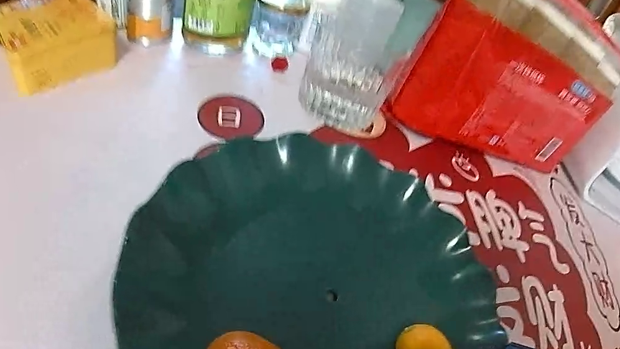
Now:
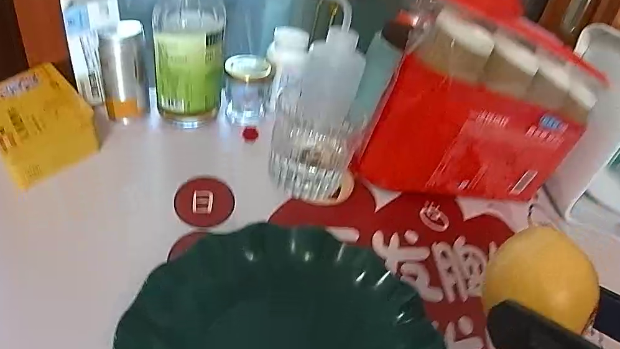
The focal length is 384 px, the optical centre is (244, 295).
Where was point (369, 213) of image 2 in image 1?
[402, 151]
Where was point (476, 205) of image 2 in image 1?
[502, 165]
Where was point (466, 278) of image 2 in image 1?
[500, 229]
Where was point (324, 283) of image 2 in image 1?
[366, 202]
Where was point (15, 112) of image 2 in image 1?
[28, 19]
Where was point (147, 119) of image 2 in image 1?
[169, 42]
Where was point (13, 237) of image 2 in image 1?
[11, 140]
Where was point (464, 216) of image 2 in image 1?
[493, 172]
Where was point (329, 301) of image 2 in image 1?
[371, 224]
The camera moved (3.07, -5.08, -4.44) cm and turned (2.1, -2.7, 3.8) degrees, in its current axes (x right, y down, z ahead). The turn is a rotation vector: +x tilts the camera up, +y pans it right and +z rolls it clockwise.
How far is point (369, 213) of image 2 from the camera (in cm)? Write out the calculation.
Same point in image 1: (402, 151)
Lens distortion: too large to triangulate
Depth ~ 36.0 cm
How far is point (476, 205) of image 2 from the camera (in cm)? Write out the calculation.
Same point in image 1: (502, 165)
Lens distortion: too large to triangulate
Depth ~ 38.9 cm
